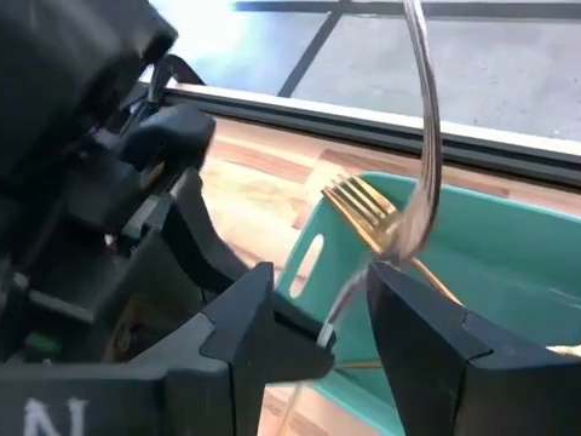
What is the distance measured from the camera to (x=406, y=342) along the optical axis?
82 mm

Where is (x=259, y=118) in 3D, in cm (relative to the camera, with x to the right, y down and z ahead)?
(-3.5, -11.2, 44.3)

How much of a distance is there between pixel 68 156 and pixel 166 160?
4.7 cm

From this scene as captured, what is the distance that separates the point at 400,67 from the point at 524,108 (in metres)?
0.474

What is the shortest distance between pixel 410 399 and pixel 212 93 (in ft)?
1.589

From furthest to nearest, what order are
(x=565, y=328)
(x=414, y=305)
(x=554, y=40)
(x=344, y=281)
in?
1. (x=554, y=40)
2. (x=344, y=281)
3. (x=565, y=328)
4. (x=414, y=305)

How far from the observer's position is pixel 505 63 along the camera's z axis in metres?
1.321

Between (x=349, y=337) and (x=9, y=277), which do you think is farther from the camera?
(x=349, y=337)

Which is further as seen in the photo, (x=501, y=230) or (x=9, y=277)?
(x=501, y=230)

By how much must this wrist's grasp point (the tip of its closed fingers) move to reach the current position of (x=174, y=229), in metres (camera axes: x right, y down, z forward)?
(-0.049, -0.014, 0.021)

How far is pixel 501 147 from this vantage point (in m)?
0.307

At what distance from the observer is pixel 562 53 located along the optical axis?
49.28 inches

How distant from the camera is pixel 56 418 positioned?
36mm

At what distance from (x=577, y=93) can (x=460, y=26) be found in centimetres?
51.3

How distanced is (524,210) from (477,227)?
0.119ft

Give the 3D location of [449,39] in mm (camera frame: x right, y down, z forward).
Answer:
(597, -670, 1470)

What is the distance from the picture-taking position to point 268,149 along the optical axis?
1.416 feet

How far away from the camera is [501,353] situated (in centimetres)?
6.2

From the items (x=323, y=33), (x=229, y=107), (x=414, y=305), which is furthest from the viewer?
(x=323, y=33)

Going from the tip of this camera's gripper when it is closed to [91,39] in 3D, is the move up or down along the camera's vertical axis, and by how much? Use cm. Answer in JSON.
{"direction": "up", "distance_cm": 5.8}

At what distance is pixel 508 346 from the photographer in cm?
6.5

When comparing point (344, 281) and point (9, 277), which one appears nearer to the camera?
point (9, 277)

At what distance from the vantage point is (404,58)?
1.498m

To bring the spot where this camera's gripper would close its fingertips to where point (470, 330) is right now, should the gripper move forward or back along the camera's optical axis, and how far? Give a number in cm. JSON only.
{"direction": "back", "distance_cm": 3.9}

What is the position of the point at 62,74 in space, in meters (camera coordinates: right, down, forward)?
(-0.051, -0.032, 0.087)

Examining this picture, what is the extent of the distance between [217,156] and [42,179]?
0.358 metres

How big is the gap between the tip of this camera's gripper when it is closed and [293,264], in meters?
0.160
